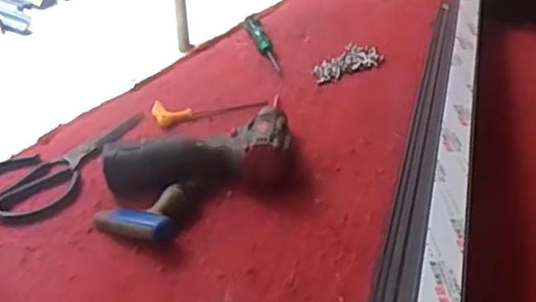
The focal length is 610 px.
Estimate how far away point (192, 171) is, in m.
0.65
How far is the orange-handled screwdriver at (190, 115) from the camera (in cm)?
82.4
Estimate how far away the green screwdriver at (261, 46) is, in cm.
98.1
